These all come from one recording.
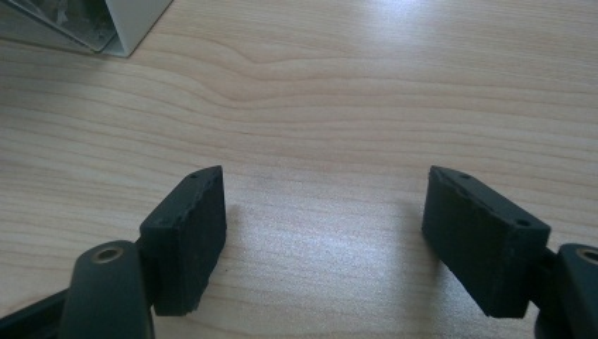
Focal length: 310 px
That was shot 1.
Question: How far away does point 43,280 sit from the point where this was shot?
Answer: It's roughly 10.1 centimetres from the lens.

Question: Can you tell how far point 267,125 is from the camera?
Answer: Point 267,125 sits about 13.0 centimetres away.

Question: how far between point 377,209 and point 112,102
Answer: roughly 12.4 centimetres

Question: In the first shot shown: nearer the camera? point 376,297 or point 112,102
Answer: The closer one is point 376,297.

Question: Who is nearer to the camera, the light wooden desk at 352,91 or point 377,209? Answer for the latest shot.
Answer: Point 377,209 is closer.

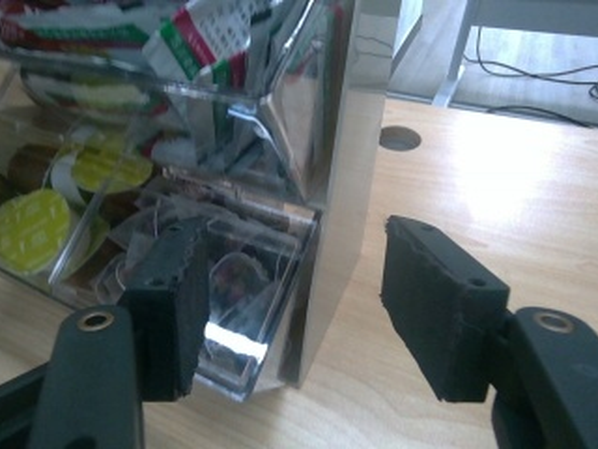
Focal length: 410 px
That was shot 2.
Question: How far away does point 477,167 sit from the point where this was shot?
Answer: It's 41.8 centimetres away.

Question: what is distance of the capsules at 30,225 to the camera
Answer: I'd say 23.0 centimetres.

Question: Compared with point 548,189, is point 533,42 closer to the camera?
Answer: nope

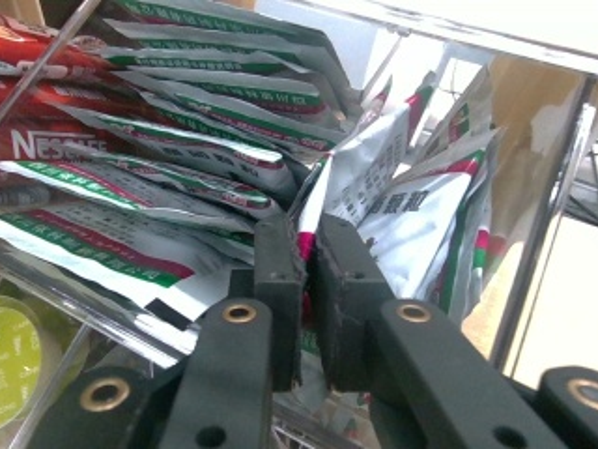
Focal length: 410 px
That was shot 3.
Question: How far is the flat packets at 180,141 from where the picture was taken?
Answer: Depth: 11.6 centimetres.

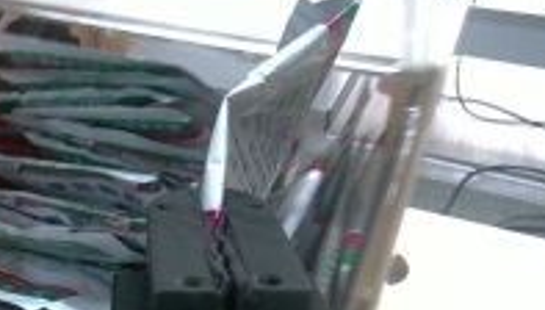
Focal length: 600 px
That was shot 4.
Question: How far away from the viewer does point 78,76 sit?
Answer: I'd estimate 17.9 centimetres.

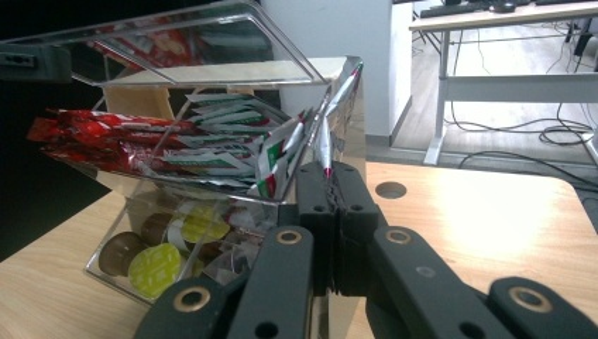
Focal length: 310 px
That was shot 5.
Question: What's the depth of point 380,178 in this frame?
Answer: Maybe 54.2 centimetres.

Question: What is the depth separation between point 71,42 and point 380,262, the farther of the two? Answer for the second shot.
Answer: Roughly 17.4 centimetres.

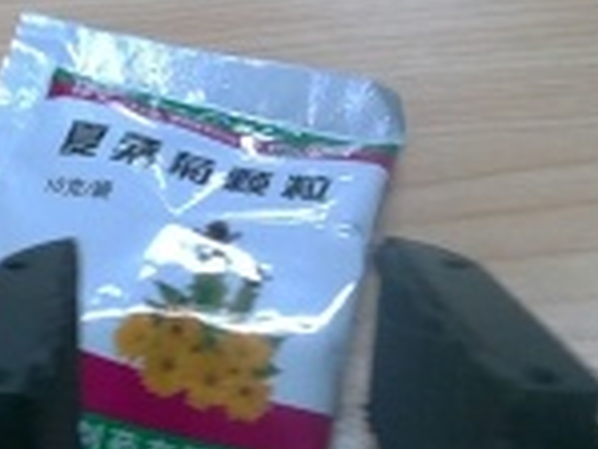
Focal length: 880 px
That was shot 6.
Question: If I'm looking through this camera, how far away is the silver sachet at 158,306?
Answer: Around 12.3 centimetres.

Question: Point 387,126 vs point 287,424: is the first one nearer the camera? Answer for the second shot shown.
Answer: nope

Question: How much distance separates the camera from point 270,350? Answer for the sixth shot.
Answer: I'd estimate 11.9 centimetres.

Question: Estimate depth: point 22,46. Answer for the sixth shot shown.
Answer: Roughly 15.2 centimetres.

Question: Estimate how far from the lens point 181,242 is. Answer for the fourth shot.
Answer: Around 9.1 centimetres.

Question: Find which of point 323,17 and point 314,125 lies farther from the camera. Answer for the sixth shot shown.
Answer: It's point 323,17.

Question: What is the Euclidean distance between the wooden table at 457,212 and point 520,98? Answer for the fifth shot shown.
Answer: Looks like 164.1 centimetres.

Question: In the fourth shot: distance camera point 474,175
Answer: It's 192.2 centimetres away.

